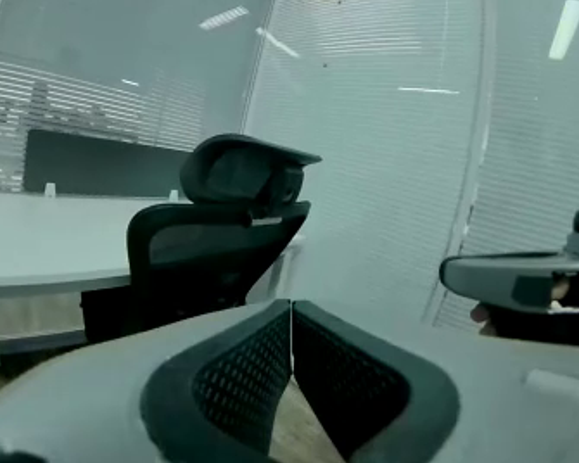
Query: I'd like to know how much farther pixel (242, 37) is than the chair at (213, 239) from where the camera is. Measure in inches. Round it. Digits only.
Result: 24
Query: Does pixel (128, 332) sit beyond the 10 in mark from the camera? Write 1 for yes and 0 for no.
Result: 1
Query: Tell me the distance from the camera to pixel (275, 63). Measure in inches. Round it. Digits only.
Result: 48
